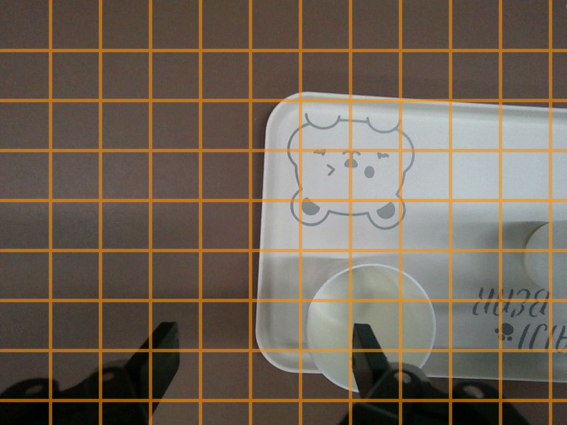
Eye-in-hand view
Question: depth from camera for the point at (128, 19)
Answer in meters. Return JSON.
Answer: {"answer_m": 0.275}

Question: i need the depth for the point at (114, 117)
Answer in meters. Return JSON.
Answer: {"answer_m": 0.276}

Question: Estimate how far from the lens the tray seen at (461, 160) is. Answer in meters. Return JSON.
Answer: {"answer_m": 0.282}

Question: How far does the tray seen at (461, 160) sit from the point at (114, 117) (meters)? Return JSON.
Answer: {"answer_m": 0.285}

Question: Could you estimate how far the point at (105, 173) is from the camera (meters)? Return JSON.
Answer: {"answer_m": 0.277}

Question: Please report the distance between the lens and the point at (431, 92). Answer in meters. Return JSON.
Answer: {"answer_m": 0.282}

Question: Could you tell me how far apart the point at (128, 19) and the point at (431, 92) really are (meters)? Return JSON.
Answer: {"answer_m": 0.254}

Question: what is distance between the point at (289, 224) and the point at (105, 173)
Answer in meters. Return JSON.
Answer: {"answer_m": 0.154}

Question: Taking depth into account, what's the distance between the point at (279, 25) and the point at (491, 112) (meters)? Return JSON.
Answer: {"answer_m": 0.186}

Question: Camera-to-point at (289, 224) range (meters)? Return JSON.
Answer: {"answer_m": 0.279}

